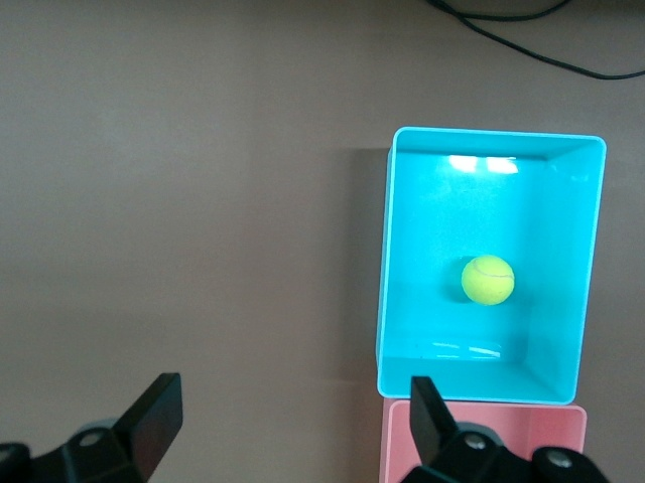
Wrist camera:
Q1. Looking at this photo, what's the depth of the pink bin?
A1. approximately 54.0 centimetres

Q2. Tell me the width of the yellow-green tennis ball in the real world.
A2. approximately 6.6 centimetres

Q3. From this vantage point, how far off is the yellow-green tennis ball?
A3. approximately 49.5 centimetres

